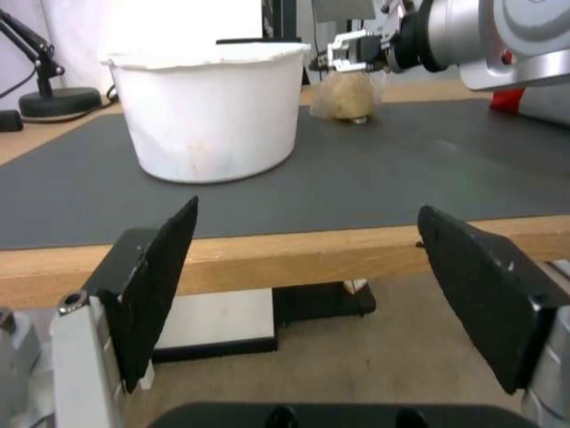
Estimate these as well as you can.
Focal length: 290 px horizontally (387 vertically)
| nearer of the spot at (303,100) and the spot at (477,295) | The spot at (477,295) |
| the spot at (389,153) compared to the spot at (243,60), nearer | The spot at (243,60) |
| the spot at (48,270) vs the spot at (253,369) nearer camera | The spot at (48,270) |
